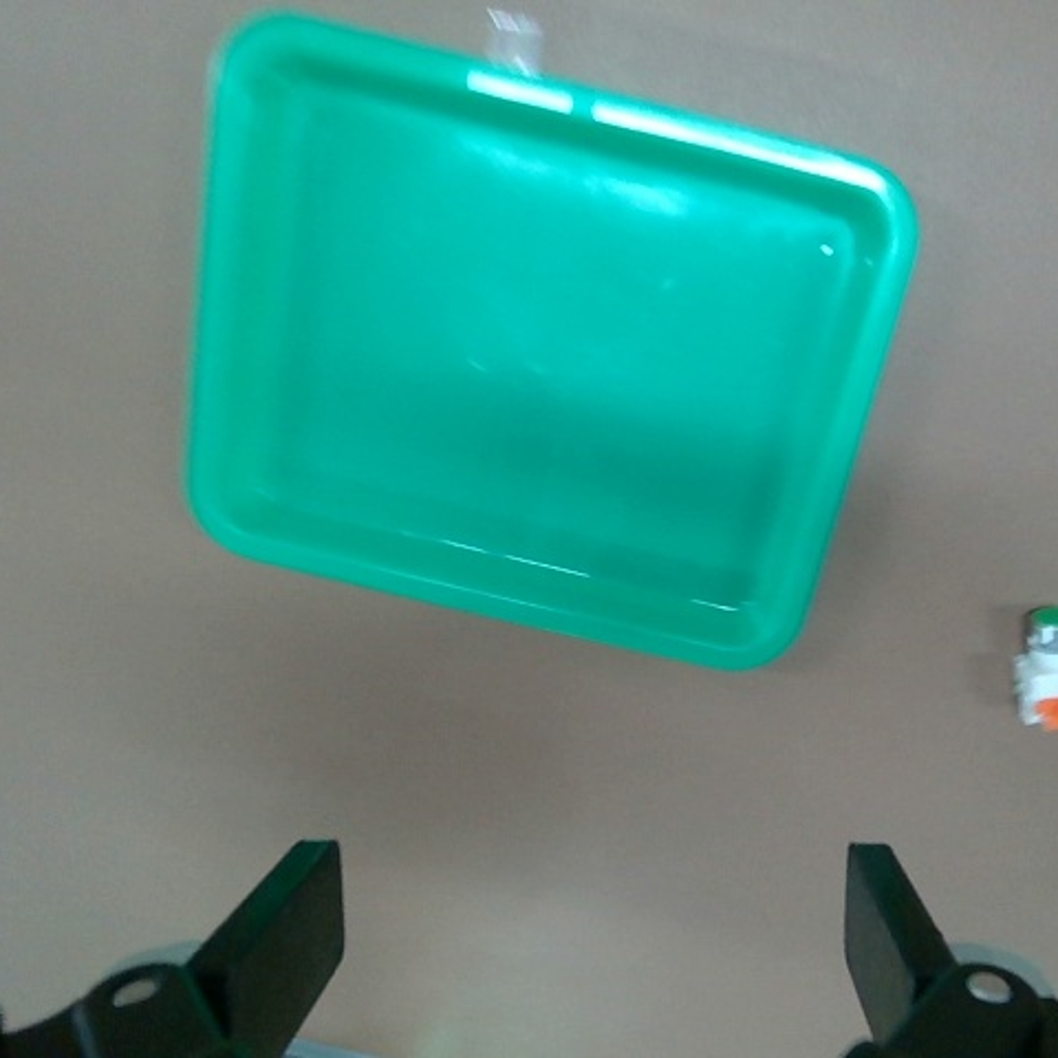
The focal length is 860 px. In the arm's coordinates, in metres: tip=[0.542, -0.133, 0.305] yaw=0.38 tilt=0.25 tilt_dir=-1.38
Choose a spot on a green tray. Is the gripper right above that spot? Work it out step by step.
Green tray: at (534, 329)
Going straight down, the gripper lands at: (658, 464)
Error right in the image ≈ -0.063 m
Error up in the image ≈ 0.071 m
Image right, in the arm's axes = (cos(yaw), sin(yaw)) = (cos(0.38), sin(0.38)) = (0.929, 0.371)
Image up, in the arm's axes = (-sin(yaw), cos(yaw)) = (-0.371, 0.929)
Move = error right · image right + error up · image up = -0.063 · (0.929, 0.371) + 0.071 · (-0.371, 0.929) = (-0.085, 0.043) m
Target = tip + move = (0.542, -0.133) + (-0.085, 0.043) = (0.457, -0.090) m
Distance to move = √((-0.085)² + 0.043²) = 0.095 m
Lined up (within 0.02 m)? 0.095 ≥ 0.02, so no
